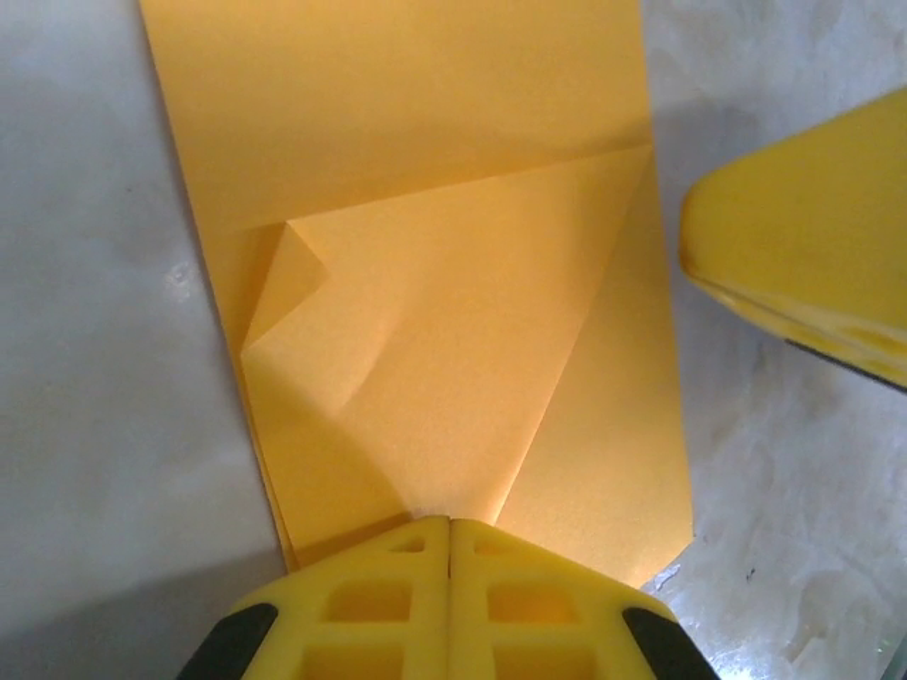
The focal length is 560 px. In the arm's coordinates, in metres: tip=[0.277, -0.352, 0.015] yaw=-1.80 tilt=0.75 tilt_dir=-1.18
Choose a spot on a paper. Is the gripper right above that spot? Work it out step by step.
Paper: pixel (420, 176)
Where the gripper would land: (440, 543)
Offset right in the picture: about -0.005 m
Offset up in the picture: about 0.060 m
Picture right, in the arm's axes = (cos(yaw), sin(yaw)) = (cos(-1.80), sin(-1.80)) = (-0.227, -0.974)
Picture up, in the arm's axes = (-sin(yaw), cos(yaw)) = (0.974, -0.227)
Move = offset right * picture right + offset up * picture up = -0.005 * (-0.227, -0.974) + 0.060 * (0.974, -0.227) = (0.060, -0.009) m
Goal = tip + move = (0.277, -0.352) + (0.060, -0.009) = (0.337, -0.361) m
Distance to move = sqrt(0.060^2 + (-0.009)^2) = 0.061 m
Lined up (within 0.02 m)? 0.061 >= 0.02, so no
